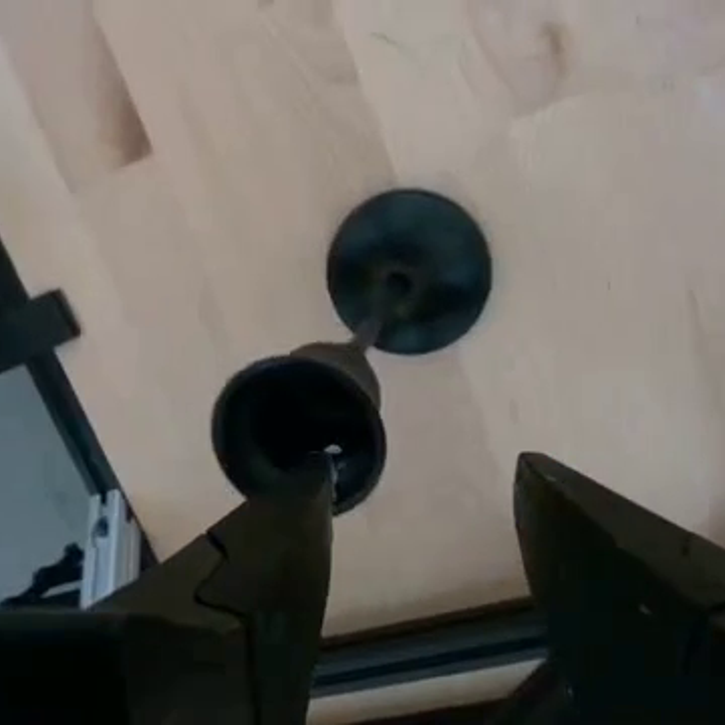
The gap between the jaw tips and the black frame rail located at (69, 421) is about 28.2 cm.
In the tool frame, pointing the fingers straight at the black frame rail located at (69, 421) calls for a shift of 16.2 cm left and 9.0 cm down.
